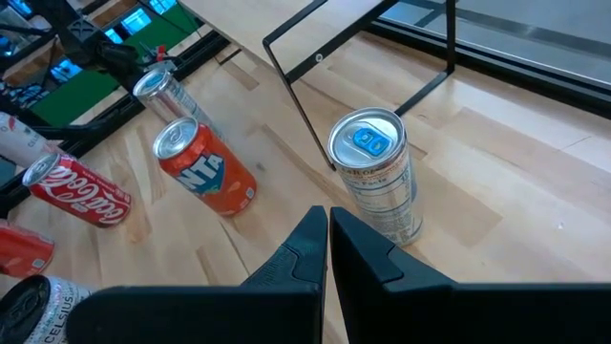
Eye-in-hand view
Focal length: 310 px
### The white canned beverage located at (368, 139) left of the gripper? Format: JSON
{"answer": false}

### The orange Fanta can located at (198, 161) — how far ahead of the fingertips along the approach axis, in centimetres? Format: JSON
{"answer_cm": 19.8}

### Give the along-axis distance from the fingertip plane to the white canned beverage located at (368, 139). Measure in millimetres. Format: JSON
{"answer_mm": 102}

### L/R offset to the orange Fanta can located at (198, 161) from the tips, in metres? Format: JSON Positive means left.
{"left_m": 0.117}

